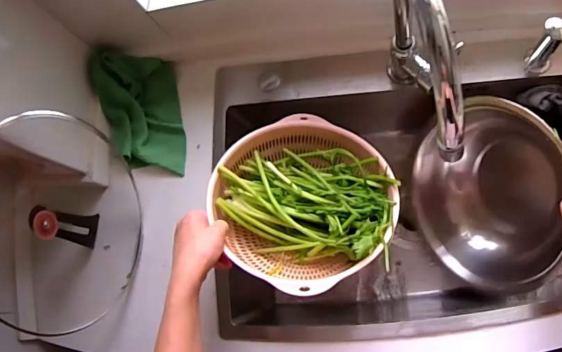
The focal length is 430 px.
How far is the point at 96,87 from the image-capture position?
729 millimetres

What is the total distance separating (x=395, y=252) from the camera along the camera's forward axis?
31.54 inches

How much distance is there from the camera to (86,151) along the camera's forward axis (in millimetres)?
714

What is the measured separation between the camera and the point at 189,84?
29.39 inches

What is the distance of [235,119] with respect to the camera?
2.360ft

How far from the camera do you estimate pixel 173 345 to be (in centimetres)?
46.2

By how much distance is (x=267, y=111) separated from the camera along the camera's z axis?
29.25 inches

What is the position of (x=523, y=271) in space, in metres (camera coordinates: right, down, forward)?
(0.361, 0.161, 0.573)

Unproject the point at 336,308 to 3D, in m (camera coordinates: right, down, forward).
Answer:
(0.098, 0.260, 0.806)

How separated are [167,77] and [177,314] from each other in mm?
447

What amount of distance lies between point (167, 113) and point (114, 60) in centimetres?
14.0

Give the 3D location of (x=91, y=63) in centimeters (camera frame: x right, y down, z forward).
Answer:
(-35.1, -18.2, 70.2)

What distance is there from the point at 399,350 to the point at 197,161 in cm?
43.5

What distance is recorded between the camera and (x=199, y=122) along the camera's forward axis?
73.0 cm

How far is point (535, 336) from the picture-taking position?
0.517 m
